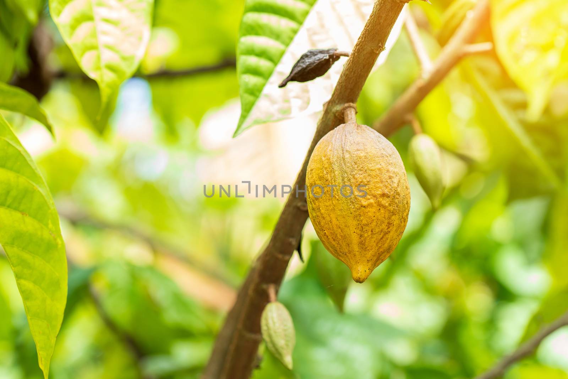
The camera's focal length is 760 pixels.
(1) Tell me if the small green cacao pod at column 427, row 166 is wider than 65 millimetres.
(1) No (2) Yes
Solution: (1)
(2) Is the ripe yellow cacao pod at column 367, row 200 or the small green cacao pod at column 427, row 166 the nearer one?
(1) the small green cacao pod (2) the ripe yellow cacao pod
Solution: (2)
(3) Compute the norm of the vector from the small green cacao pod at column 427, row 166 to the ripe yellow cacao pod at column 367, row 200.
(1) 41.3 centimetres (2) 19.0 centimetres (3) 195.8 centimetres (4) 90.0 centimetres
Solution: (2)
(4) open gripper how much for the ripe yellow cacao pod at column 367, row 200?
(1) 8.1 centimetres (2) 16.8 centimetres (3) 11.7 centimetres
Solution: (1)
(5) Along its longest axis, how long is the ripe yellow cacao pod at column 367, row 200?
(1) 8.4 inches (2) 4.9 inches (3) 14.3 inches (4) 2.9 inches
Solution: (2)
